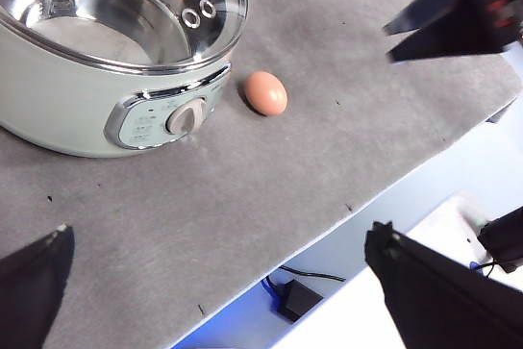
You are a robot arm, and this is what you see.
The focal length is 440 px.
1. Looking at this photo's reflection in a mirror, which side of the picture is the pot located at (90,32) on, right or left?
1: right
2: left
1
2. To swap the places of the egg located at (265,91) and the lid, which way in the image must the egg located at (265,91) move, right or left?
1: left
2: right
1
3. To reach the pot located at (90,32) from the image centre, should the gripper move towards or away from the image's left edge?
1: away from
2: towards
2
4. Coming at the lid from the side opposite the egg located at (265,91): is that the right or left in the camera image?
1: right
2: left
2
